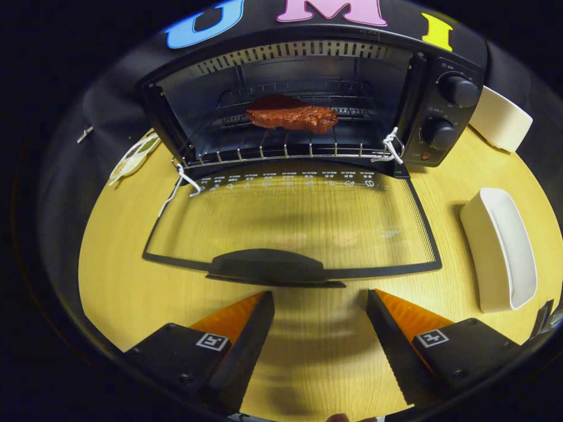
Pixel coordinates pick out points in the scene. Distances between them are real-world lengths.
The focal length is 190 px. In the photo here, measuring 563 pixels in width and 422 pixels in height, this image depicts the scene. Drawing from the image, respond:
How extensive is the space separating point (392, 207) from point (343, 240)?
0.226 ft

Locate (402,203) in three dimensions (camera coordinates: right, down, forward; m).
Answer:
(0.128, -0.010, 0.177)

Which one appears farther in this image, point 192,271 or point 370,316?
point 192,271

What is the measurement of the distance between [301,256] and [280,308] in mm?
58

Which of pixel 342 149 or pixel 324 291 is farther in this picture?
pixel 342 149

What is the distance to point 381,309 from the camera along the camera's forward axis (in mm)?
97

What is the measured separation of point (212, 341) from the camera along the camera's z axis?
0.066 m

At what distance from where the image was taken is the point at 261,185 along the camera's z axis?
0.741 ft

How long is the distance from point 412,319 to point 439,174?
0.219 meters

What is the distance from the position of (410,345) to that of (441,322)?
0.031 m

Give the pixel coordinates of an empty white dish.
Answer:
[499,252]

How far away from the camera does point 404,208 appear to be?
17.3 centimetres

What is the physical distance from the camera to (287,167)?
0.235 meters

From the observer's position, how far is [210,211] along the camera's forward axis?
221mm

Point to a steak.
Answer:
[291,116]

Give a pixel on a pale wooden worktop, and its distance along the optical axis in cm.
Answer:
(312,351), 11.9 cm

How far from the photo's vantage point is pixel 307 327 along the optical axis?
133mm

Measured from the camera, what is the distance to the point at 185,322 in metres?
0.155

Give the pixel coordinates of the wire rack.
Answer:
(282, 150)

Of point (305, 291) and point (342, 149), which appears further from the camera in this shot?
point (342, 149)

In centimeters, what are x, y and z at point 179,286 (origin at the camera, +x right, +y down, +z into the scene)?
(-11.9, 9.3, 17.9)
